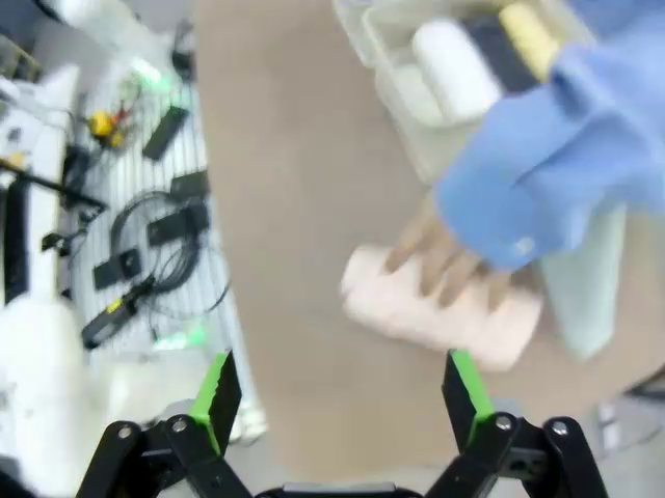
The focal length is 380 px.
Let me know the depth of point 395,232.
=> 0.492 m
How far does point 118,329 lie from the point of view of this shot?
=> 0.703 m
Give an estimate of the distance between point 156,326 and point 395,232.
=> 0.506 m
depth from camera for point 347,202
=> 0.515 m
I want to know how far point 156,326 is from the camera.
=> 0.688 m
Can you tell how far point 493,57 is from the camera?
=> 0.429 m
